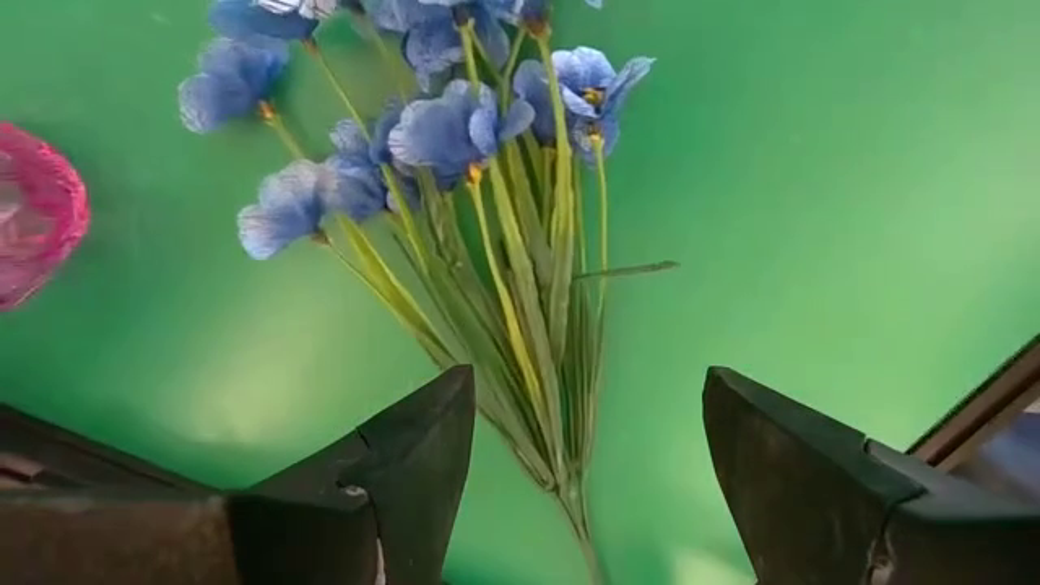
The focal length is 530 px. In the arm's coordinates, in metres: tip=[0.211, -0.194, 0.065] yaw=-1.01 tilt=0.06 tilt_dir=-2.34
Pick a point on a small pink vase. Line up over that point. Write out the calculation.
Small pink vase: pixel (44, 213)
Spot straight below the gripper: (555, 287)
Error right in the image ≈ -0.145 m
Error up in the image ≈ 0.025 m
Image right, in the arm's axes = (cos(yaw), sin(yaw)) = (cos(-1.01), sin(-1.01)) = (0.532, -0.847)
Image up, in the arm's axes = (-sin(yaw), cos(yaw)) = (0.847, 0.532)
Move = error right × image right + error up × image up = -0.145 × (0.532, -0.847) + 0.025 × (0.847, 0.532) = (-0.056, 0.136) m
Goal = tip + move = (0.211, -0.194) + (-0.056, 0.136) = (0.155, -0.058) m
Distance to move = √((-0.056)² + 0.136²) = 0.147 m
Lined up before moving (within 0.02 m)? 0.147 ≥ 0.02, so no
